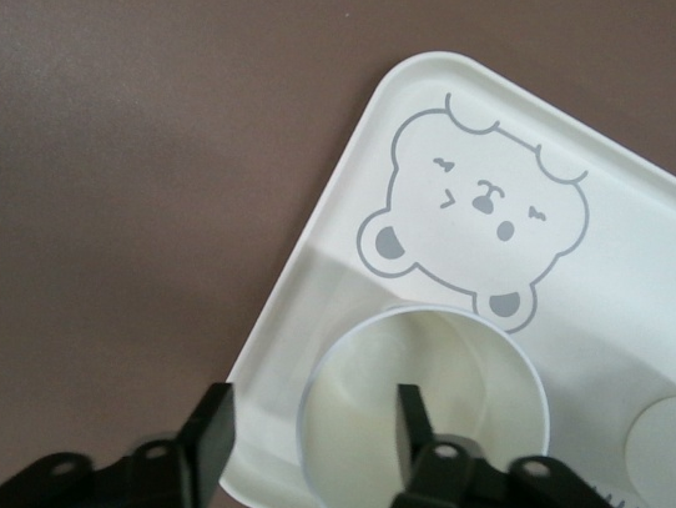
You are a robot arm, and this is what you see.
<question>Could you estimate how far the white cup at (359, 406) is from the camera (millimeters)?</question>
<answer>218 millimeters.</answer>
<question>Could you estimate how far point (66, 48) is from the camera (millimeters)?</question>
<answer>211 millimeters.</answer>
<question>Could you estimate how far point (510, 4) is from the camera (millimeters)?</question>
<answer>224 millimeters.</answer>
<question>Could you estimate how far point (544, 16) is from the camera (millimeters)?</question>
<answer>225 millimeters.</answer>
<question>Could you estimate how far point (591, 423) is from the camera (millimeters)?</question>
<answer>234 millimeters.</answer>
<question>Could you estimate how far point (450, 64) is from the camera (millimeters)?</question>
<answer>215 millimeters.</answer>
